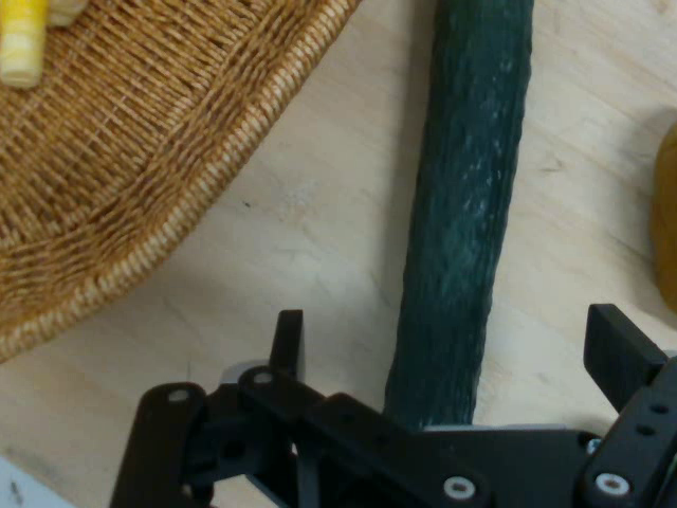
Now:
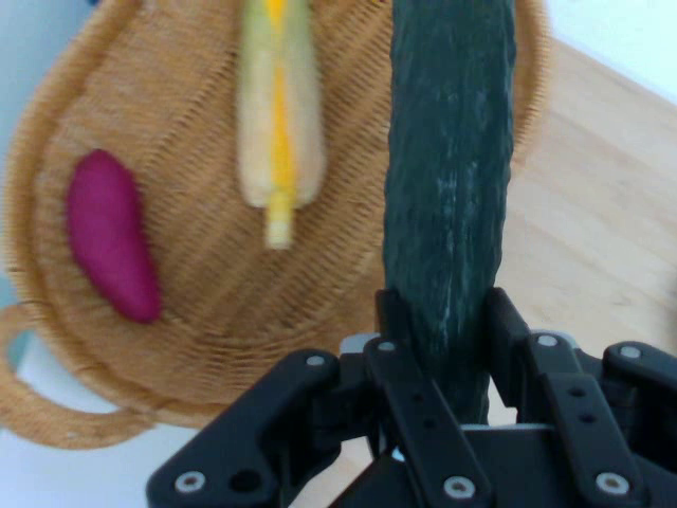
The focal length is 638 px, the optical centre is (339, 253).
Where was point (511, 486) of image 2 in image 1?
on the gripper
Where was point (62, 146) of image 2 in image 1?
out of view
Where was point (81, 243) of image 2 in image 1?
out of view
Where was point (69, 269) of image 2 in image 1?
out of view
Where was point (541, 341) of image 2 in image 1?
moved
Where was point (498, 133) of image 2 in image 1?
moved
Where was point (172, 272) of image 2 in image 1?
out of view
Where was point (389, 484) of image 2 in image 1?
on the gripper
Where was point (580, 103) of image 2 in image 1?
out of view
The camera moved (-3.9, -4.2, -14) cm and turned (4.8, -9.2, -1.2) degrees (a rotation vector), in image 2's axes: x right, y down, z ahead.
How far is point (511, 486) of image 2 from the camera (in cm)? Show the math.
Match in image 1: it moves with the camera, so can't triangulate
Depth ≈ 10.2 cm
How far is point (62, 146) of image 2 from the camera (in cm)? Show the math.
Match in image 1: out of view, so can't triangulate
Depth ≈ 42.1 cm
